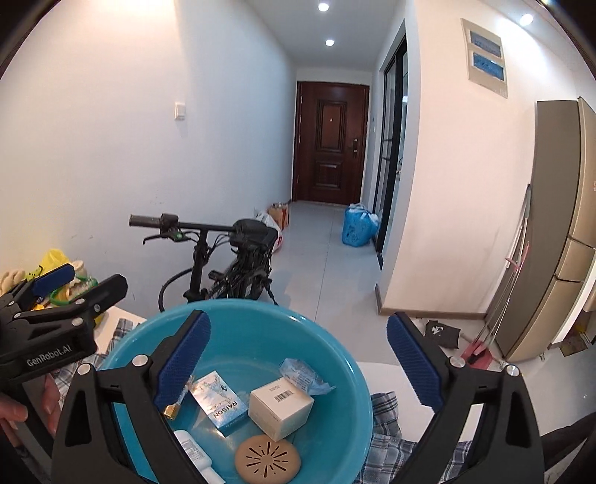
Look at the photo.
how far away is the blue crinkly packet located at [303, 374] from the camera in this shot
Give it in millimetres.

approx. 266 mm

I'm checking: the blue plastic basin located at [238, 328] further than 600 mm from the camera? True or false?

false

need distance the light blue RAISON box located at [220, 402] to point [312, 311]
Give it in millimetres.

approx. 1340 mm

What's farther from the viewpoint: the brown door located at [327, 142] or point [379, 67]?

the brown door located at [327, 142]

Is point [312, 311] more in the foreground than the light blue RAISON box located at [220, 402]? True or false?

false

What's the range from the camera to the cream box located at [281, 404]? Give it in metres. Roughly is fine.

approx. 0.23 m

